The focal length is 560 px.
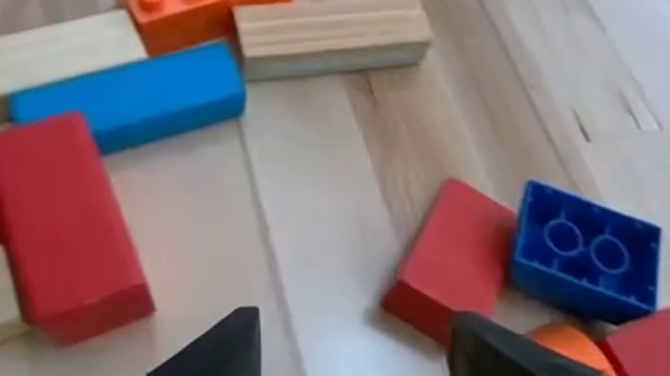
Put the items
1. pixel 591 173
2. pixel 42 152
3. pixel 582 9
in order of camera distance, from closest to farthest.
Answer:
pixel 42 152 < pixel 591 173 < pixel 582 9

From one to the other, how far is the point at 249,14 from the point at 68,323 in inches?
5.07

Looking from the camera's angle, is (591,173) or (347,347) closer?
(347,347)

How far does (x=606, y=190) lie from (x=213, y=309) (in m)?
0.158

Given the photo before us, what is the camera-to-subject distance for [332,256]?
191 mm

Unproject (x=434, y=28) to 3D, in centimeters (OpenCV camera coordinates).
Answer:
(4.2, -6.8, 25.0)

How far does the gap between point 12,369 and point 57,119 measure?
0.075 metres

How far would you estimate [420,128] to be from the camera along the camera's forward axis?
0.223 m

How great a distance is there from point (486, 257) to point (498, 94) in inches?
3.31

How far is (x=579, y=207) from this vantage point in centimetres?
19.0

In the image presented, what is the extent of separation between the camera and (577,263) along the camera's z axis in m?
0.184

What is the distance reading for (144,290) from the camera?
15.3cm

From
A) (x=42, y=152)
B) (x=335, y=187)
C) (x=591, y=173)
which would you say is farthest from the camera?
(x=591, y=173)

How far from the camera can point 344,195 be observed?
203 millimetres

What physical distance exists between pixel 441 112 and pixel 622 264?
0.286 ft

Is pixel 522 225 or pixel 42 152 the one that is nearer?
pixel 42 152

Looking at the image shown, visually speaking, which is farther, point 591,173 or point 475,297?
point 591,173

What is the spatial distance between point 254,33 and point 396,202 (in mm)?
81

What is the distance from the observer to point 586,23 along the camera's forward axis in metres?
0.268

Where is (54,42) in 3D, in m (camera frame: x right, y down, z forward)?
(-0.098, -0.051, 0.194)

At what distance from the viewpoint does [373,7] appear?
0.747 feet

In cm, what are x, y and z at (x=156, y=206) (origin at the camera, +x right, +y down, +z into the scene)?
(-6.1, 0.6, 18.8)

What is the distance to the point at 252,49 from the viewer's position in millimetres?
208
